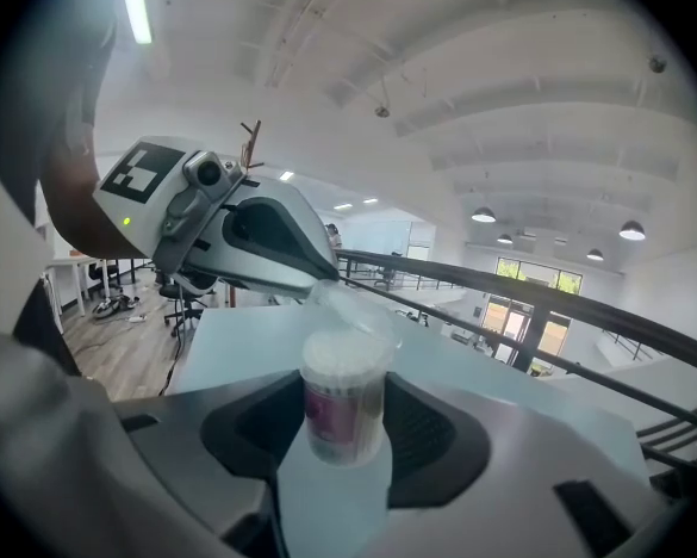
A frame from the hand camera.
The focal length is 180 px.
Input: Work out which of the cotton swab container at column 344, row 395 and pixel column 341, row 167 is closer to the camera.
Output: The cotton swab container at column 344, row 395.
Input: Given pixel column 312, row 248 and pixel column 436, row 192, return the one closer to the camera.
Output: Pixel column 312, row 248.
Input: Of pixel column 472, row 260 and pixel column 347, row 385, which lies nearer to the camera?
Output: Pixel column 347, row 385.
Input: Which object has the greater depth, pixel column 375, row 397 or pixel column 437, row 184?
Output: Pixel column 437, row 184.
